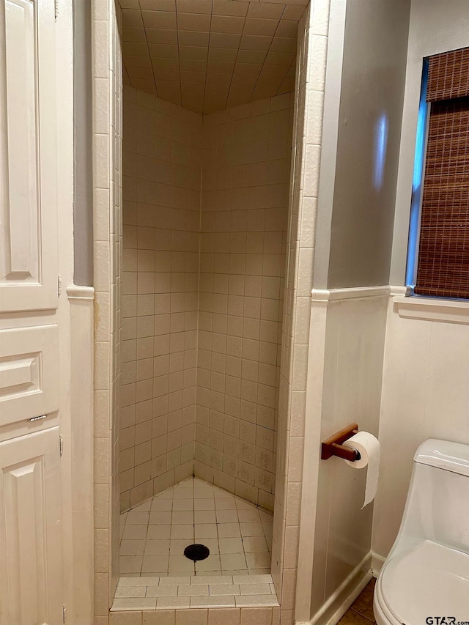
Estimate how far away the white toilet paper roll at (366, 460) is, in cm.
155.4
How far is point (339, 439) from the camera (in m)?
1.504
